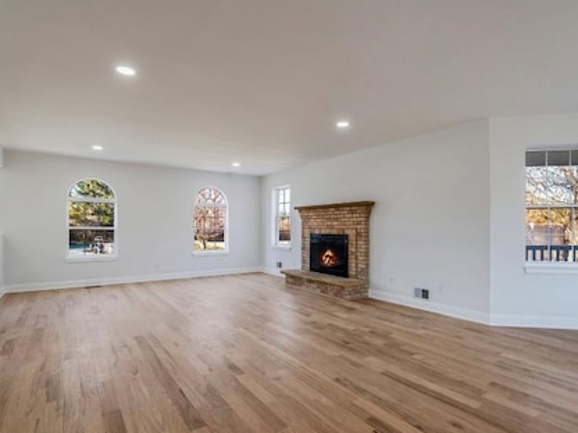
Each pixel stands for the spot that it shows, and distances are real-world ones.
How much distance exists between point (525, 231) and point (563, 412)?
8.40 ft

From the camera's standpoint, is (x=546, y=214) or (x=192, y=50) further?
(x=546, y=214)

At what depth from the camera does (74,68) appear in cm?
299

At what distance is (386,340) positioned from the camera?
11.7 ft

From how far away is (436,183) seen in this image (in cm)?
478

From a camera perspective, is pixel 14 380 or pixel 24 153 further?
pixel 24 153

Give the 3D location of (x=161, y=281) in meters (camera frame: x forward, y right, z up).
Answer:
(7.49, -2.80, -1.44)

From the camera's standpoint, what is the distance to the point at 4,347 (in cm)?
343

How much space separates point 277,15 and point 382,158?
12.5 ft

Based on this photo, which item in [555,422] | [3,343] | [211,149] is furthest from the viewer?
[211,149]

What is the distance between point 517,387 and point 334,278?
3.77 metres

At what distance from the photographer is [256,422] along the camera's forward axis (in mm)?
2086

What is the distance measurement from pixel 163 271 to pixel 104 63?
5.59m

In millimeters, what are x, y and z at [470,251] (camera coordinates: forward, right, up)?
(4361, 2386, -472)

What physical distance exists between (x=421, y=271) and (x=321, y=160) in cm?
310

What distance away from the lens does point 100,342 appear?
358 centimetres

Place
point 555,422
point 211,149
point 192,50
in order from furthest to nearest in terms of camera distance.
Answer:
point 211,149 → point 192,50 → point 555,422

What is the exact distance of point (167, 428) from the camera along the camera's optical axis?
6.69 feet

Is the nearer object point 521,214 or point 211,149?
point 521,214

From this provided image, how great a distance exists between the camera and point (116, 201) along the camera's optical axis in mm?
7214

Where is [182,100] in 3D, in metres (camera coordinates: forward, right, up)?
(3.69, -1.14, 1.24)

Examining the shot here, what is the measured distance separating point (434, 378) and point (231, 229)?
660cm

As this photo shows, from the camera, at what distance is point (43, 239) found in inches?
255
